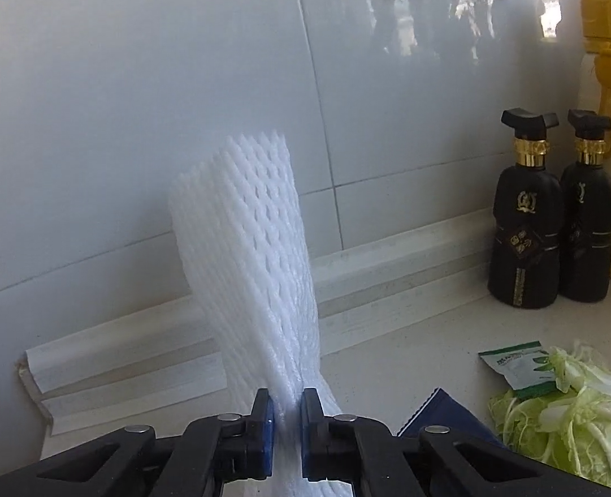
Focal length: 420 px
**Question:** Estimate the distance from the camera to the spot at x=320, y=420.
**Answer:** About 3.9 inches

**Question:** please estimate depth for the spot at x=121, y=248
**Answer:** About 10.2 inches

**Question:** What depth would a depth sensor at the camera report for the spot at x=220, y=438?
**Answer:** About 3.2 inches

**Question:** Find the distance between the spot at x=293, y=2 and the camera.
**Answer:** About 9.4 inches

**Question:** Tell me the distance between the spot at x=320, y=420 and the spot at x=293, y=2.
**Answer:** About 9.7 inches

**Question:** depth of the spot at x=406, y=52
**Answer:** About 10.8 inches

